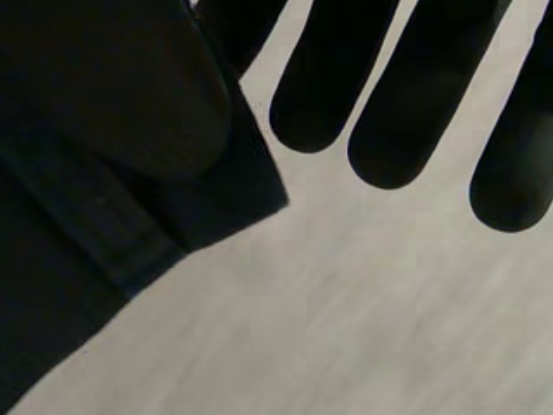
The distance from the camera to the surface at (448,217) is 65 cm.
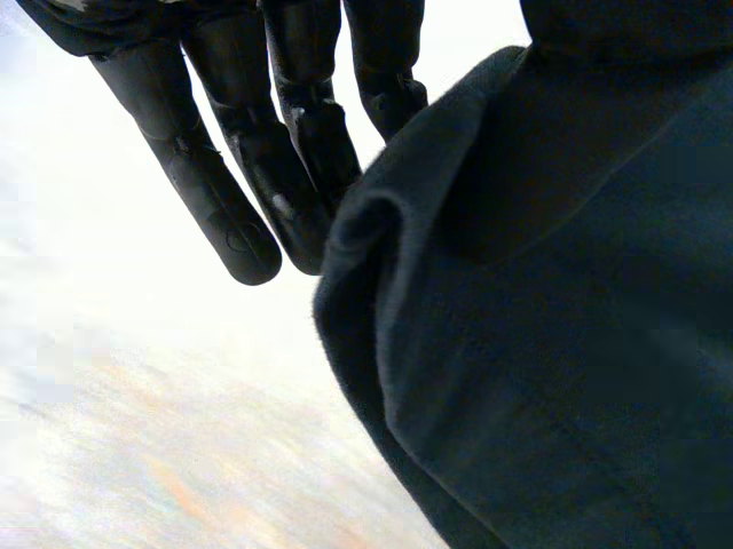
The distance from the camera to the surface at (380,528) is 58 cm.
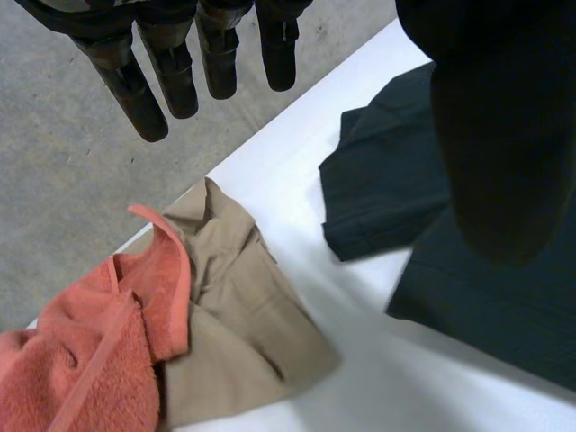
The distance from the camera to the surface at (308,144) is 52 cm.
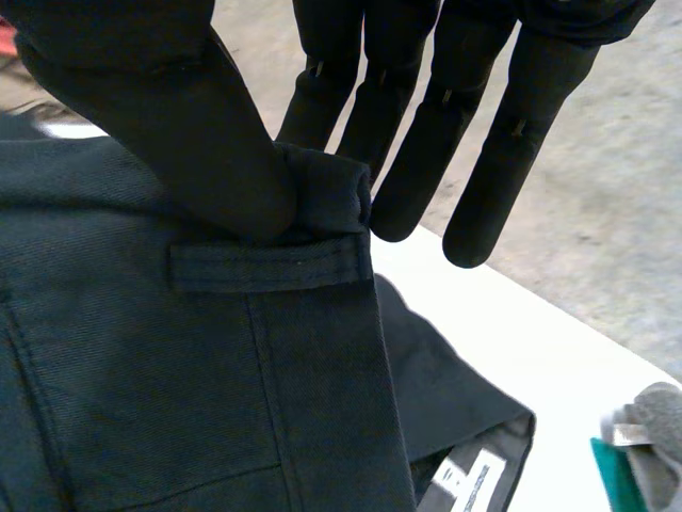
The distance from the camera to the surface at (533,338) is 52 cm.
